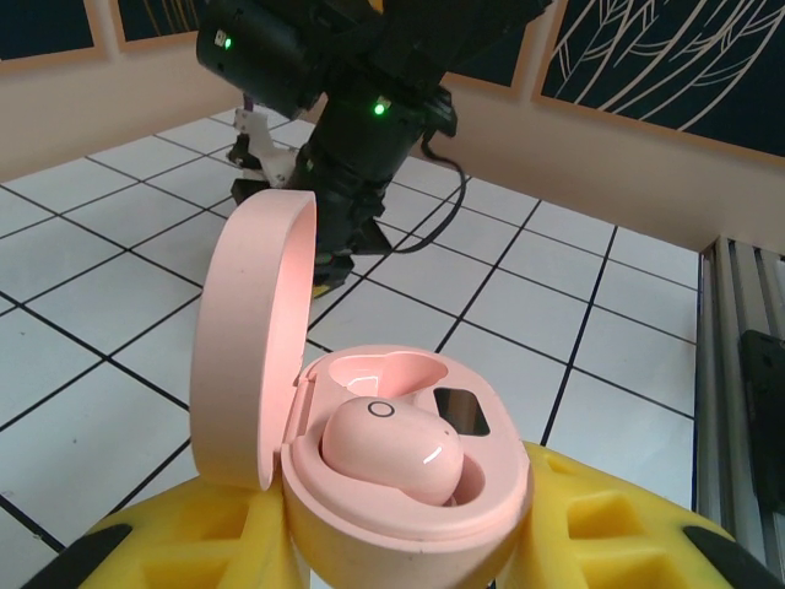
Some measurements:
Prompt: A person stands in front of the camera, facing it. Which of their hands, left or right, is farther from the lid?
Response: left

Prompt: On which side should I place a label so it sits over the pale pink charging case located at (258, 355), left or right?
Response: left

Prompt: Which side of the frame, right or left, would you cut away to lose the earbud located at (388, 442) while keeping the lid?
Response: right

